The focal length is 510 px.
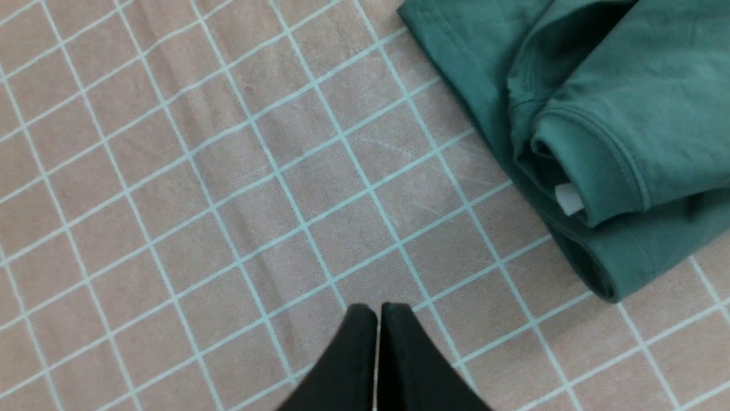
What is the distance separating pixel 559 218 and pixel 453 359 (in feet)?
0.337

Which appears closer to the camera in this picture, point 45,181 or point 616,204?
point 616,204

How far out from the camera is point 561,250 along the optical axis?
0.998 ft

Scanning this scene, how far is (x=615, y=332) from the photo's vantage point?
296 mm

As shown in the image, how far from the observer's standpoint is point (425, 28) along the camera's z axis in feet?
1.061

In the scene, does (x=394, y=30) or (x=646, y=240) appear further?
(x=394, y=30)

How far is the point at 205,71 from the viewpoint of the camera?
1.134 feet

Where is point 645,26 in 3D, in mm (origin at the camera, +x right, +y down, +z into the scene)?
(145, -97, 270)

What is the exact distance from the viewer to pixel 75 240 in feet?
1.124

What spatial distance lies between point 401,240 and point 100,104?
0.740ft

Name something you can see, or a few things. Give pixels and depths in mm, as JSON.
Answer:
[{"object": "small white tag", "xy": [570, 199], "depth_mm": 267}]

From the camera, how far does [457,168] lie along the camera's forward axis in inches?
12.50

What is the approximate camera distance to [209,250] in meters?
0.331

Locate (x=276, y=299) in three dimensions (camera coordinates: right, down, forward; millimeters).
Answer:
(-57, 55, 322)

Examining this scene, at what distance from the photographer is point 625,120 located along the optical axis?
0.245m

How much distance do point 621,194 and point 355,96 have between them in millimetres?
168

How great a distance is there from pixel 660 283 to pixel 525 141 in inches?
4.40
